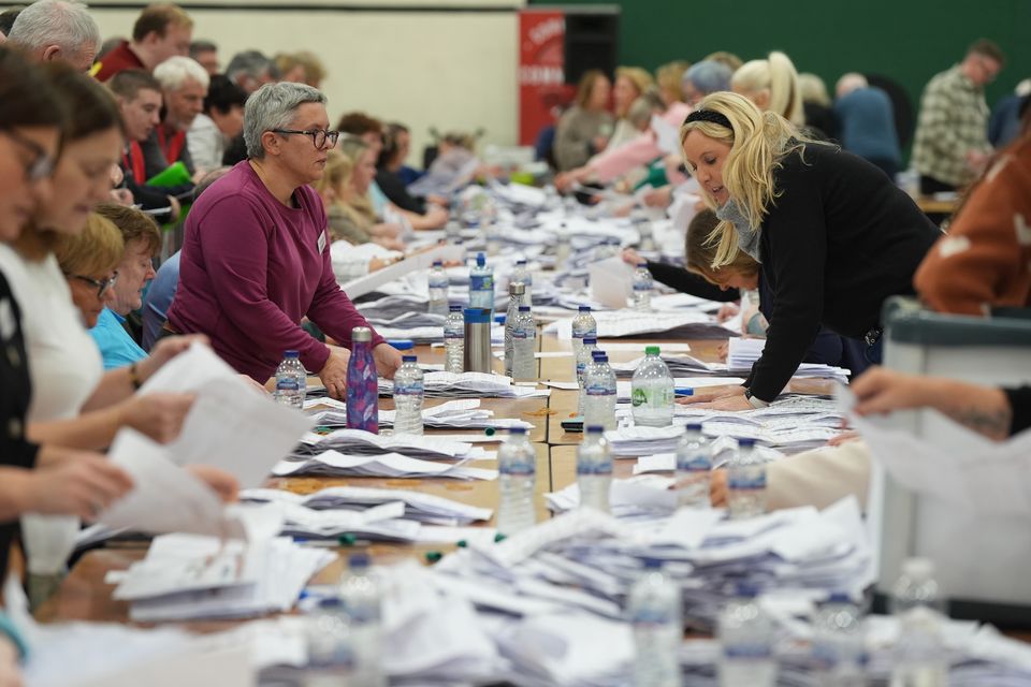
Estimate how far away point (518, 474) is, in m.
4.988
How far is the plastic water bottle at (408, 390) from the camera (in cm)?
659.0
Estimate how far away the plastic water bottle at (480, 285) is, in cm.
879.7
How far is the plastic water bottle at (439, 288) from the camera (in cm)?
1011.7
